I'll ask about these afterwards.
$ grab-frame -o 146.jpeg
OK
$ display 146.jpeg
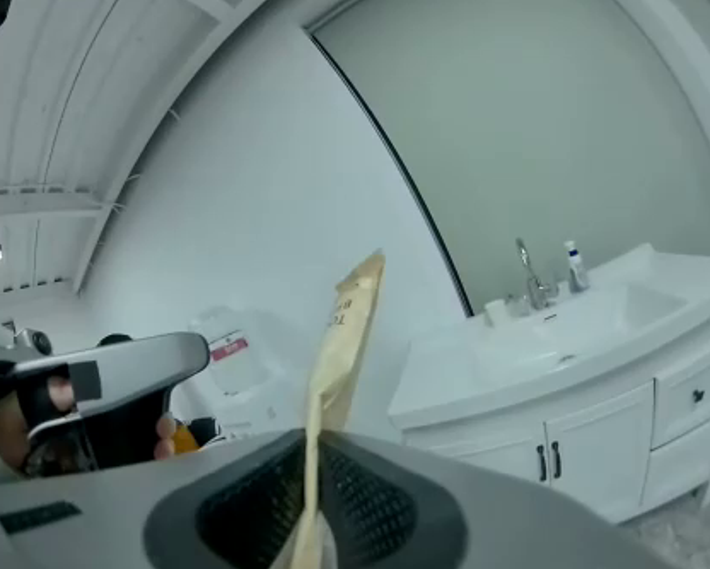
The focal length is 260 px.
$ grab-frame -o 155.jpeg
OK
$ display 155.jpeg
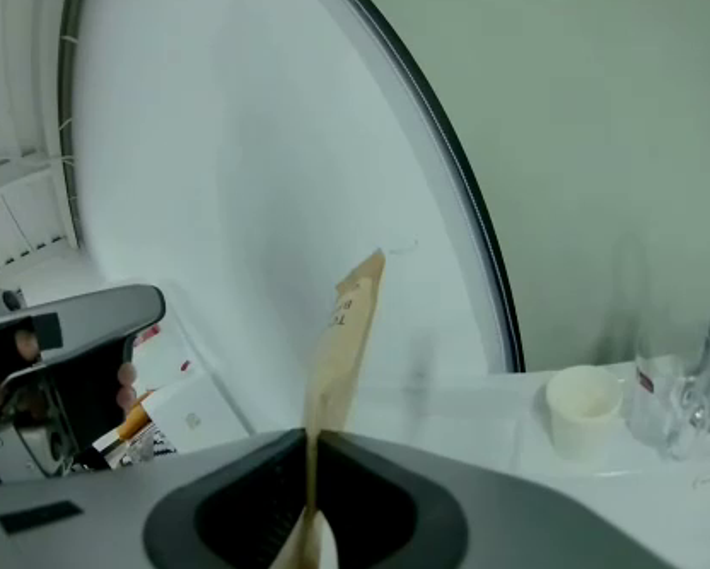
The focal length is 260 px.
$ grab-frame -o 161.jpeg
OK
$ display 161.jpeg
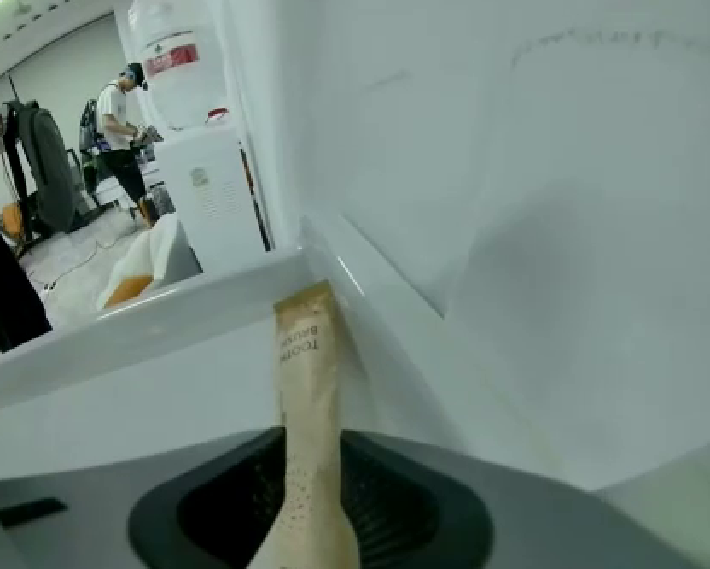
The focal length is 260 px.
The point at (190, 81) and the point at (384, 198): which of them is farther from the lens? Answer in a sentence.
It's the point at (190, 81).
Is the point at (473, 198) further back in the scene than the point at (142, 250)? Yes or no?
no
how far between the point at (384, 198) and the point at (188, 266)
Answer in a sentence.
It's about 0.930 meters.
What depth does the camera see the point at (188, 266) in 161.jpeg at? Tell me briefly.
Maybe 0.834 meters.
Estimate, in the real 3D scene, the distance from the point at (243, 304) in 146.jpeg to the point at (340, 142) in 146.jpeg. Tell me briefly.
Around 0.862 meters, point to point.
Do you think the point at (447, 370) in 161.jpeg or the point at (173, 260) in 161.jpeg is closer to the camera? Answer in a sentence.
The point at (447, 370) in 161.jpeg is in front.
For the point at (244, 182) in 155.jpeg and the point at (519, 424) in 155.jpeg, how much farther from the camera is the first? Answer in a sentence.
Depth difference is 0.156 meters.
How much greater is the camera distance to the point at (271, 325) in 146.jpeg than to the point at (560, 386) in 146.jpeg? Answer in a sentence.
Depth difference is 0.675 meters.
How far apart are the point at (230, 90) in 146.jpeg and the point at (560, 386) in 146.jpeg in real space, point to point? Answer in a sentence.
It's about 1.670 meters.
